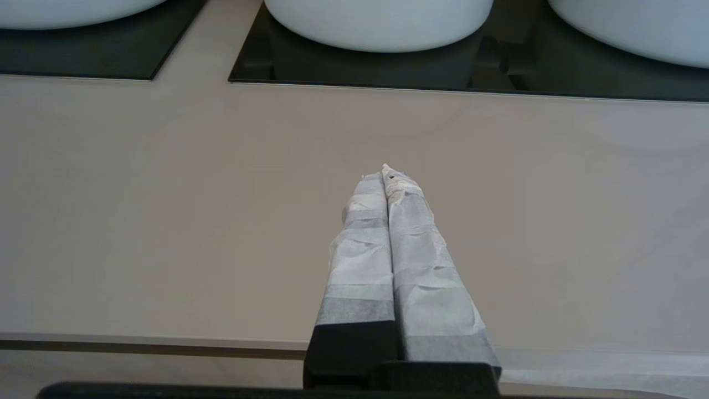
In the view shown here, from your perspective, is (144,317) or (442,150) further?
(442,150)

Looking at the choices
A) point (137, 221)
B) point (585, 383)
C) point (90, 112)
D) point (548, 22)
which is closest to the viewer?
point (585, 383)

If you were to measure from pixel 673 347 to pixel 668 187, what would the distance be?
0.479 feet

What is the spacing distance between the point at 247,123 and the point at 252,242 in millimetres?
134

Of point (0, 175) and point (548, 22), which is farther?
point (548, 22)

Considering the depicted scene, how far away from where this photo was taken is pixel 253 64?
39.8 cm

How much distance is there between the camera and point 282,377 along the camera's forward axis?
0.211 metres

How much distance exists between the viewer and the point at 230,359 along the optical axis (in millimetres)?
216

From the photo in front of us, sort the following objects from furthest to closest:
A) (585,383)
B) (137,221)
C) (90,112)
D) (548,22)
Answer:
(548,22) → (90,112) → (137,221) → (585,383)

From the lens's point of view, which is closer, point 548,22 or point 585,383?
point 585,383

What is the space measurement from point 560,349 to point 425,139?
19.6 cm

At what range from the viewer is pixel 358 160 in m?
0.313

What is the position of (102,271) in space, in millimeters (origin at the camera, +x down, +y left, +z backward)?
(50, 178, -248)

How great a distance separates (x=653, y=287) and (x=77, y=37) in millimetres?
629

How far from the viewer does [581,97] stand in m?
0.370

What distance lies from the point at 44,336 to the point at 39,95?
27.6cm

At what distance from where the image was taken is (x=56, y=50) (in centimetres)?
41.0

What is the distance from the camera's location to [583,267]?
0.253 meters

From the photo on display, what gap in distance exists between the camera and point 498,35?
44.2 centimetres

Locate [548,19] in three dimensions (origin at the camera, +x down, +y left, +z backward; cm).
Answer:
(-24.3, -25.6, -47.1)

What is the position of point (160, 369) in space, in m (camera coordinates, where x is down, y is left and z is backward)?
(0.102, 0.118, -0.212)

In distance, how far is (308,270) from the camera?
25.0cm

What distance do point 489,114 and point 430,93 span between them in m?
0.063
